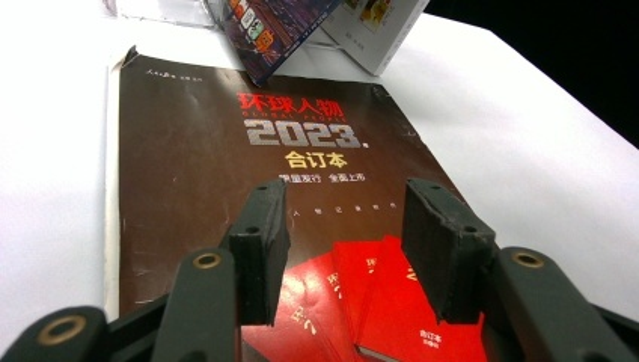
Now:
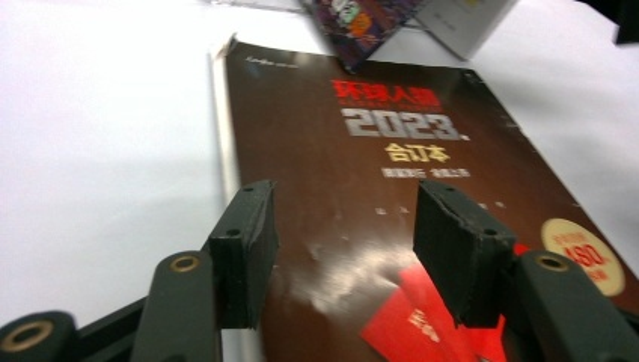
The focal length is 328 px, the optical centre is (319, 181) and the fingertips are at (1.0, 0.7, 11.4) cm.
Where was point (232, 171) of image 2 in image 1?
[114, 180]
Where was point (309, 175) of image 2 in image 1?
[201, 182]
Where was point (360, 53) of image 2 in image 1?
[265, 67]
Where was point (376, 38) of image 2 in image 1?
[277, 53]
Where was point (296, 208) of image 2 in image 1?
[182, 214]
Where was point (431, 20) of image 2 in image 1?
[343, 39]
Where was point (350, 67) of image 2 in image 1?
[255, 80]
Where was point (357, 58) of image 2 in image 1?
[262, 72]
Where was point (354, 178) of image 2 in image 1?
[248, 184]
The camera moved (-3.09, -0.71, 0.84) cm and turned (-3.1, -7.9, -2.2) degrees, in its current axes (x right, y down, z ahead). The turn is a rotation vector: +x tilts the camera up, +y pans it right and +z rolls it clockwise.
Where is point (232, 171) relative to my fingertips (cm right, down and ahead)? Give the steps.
Same point in image 1: (114, 180)
Lens distortion: small
With the camera's turn undone = (114, 180) rotated by (3.1, 7.9, 2.2) degrees = (172, 156)
Disparity in x = 172 - 232 = -60 px
Pixels from centre = 172 - 319 = -147 px
Depth = (focal length · move right - pixels from centre · move ahead) / disparity = (328 · (-3.09) - (-147) · 0.84) / (-60) = (-1013.52 - (-123.48)) / (-60) = -890.04 / (-60) = 14.8 cm
Right of the camera = (x - centre x) · depth / focal length = (232 - 319) · 14.8 / 328 = -3.9 cm
Down from the camera = (y - centre y) · depth / focal length = (171 - 181) · 14.8 / 328 = -0.5 cm
From the fingertips = (right, down, depth) - fingertips = (-3.9, -0.5, 14.8) - (1.0, 0.7, 11.4) = (-4.9, -1.2, 3.4) cm
Between the fingers? no
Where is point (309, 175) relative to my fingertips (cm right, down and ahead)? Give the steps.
Same point in image 1: (201, 182)
Lens distortion: small
With the camera's turn undone = (201, 182) rotated by (3.1, 7.9, 2.2) degrees = (250, 161)
Disparity in x = 250 - 309 = -59 px
Pixels from centre = 250 - 319 = -69 px
Depth = (focal length · move right - pixels from centre · move ahead) / disparity = (328 · (-3.09) - (-69) · 0.84) / (-59) = (-1013.52 - (-57.96)) / (-59) = -955.56 / (-59) = 16.2 cm
Right of the camera = (x - centre x) · depth / focal length = (309 - 319) · 16.2 / 328 = -0.5 cm
Down from the camera = (y - centre y) · depth / focal length = (175 - 181) · 16.2 / 328 = -0.3 cm
From the fingertips = (right, down, depth) - fingertips = (-0.5, -0.3, 16.2) - (1.0, 0.7, 11.4) = (-1.5, -1.0, 4.8) cm
Between the fingers? no
